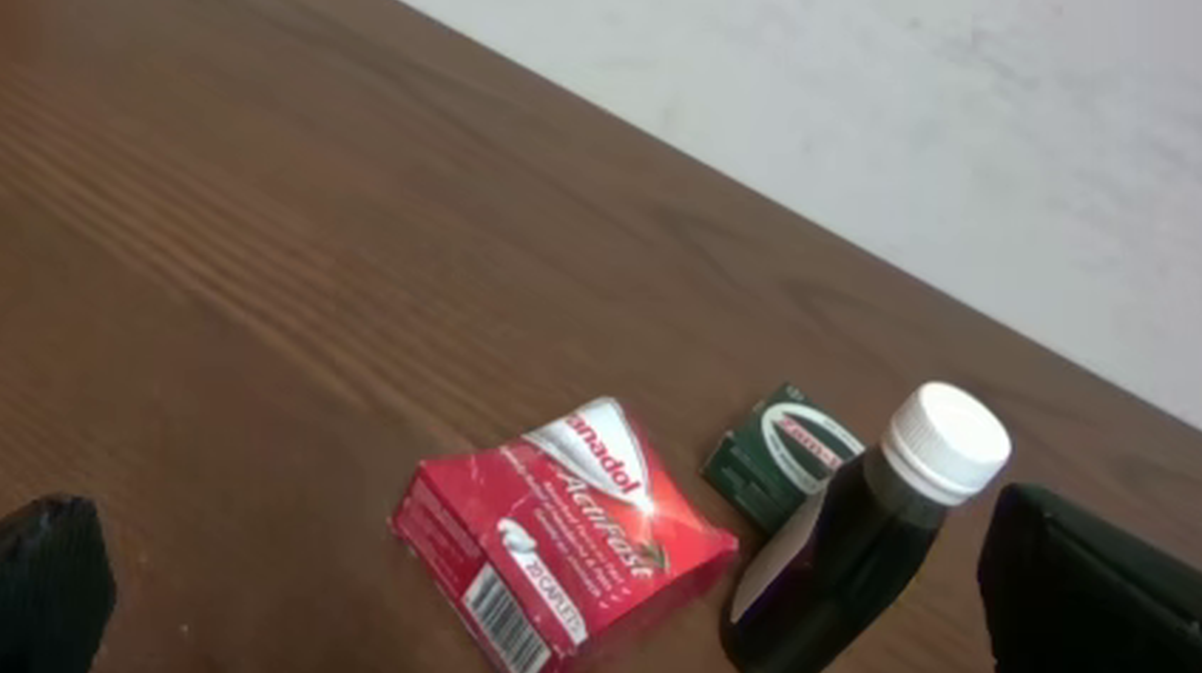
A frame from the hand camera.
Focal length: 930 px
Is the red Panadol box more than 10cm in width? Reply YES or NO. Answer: NO.
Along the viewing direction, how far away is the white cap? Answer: About 25.7cm.
